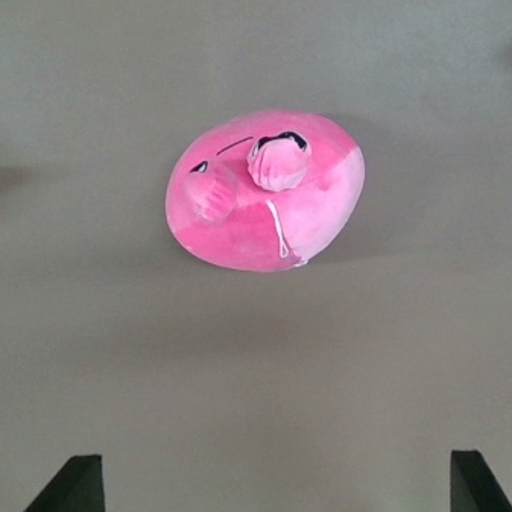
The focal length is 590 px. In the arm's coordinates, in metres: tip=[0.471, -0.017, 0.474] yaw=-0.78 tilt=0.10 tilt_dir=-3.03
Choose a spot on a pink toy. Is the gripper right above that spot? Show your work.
Pink toy: at (263, 189)
Where the gripper would land: (325, 235)
Error right in the picture: about -0.048 m
Error up in the picture: about 0.047 m
Picture right, in the arm's axes = (cos(yaw), sin(yaw)) = (cos(-0.78), sin(-0.78)) = (0.711, -0.703)
Picture up, in the arm's axes = (-sin(yaw), cos(yaw)) = (0.703, 0.711)
Move = error right * picture right + error up * picture up = -0.048 * (0.711, -0.703) + 0.047 * (0.703, 0.711) = (-0.001, 0.067) m
Goal = tip + move = (0.471, -0.017) + (-0.001, 0.067) = (0.470, 0.050) m
Length of the move = sqrt((-0.001)^2 + 0.067^2) = 0.067 m
Lined up (within 0.02 m)? 0.067 >= 0.02, so no
